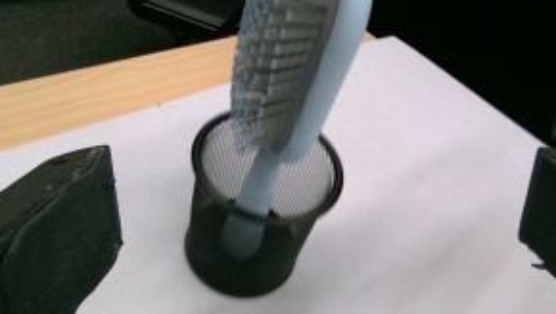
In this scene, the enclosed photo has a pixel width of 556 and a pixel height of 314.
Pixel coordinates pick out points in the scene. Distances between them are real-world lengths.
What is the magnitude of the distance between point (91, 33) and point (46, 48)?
0.537ft

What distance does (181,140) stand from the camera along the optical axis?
0.371m

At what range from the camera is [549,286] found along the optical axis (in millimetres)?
360

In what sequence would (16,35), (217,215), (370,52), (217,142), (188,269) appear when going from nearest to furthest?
(217,215) → (217,142) → (188,269) → (370,52) → (16,35)

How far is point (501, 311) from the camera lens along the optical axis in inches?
12.98

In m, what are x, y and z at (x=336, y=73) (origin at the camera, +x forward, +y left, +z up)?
(0.165, -0.023, 0.033)

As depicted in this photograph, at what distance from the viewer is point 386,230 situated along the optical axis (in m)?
0.358

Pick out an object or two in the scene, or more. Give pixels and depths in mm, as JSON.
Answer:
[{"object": "brush", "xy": [300, 46], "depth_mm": 168}]

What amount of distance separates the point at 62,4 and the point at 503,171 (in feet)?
5.256

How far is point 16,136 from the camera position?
34.6 centimetres

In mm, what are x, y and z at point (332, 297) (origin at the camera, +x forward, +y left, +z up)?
(301, -40, -103)

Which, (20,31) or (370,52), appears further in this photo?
(20,31)

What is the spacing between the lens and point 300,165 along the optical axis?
0.280m

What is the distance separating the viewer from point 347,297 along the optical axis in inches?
11.97

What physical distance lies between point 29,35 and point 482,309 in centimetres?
152.5

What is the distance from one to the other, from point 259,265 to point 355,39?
154 millimetres

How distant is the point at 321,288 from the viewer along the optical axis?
305 mm

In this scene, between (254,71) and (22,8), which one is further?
(22,8)
